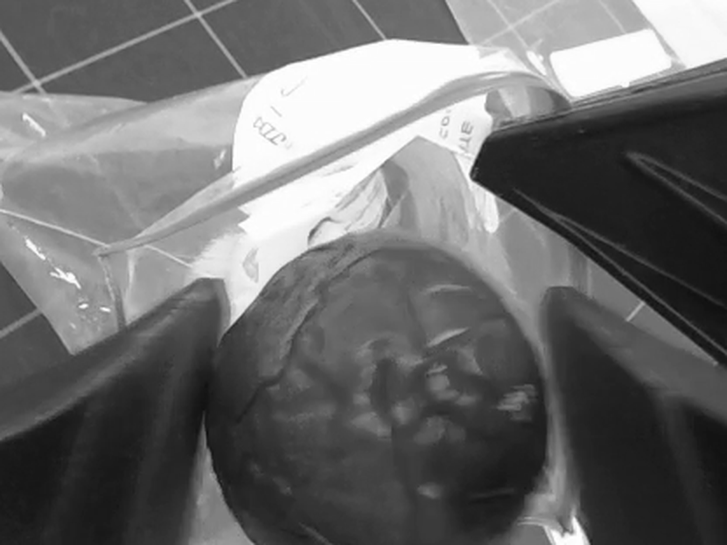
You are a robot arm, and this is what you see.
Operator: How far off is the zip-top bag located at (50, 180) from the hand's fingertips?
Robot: 26.3cm
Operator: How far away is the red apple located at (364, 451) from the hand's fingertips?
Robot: 4.8cm
